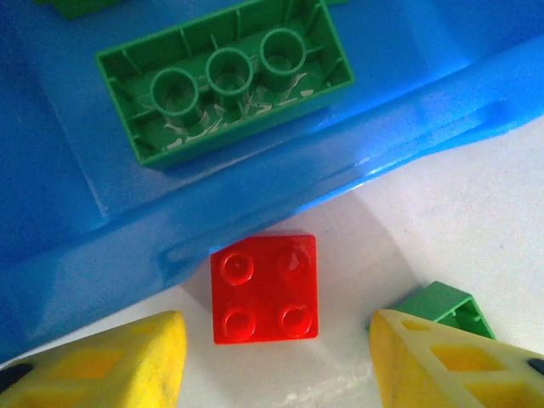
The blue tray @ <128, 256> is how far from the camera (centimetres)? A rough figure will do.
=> approximately 6 cm
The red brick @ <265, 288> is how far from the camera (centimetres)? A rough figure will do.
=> approximately 10 cm
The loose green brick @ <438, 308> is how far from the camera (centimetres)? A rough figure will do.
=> approximately 11 cm
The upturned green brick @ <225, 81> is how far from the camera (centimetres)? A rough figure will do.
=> approximately 10 cm
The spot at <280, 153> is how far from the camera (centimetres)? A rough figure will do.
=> approximately 6 cm
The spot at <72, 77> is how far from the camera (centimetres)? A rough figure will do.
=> approximately 11 cm
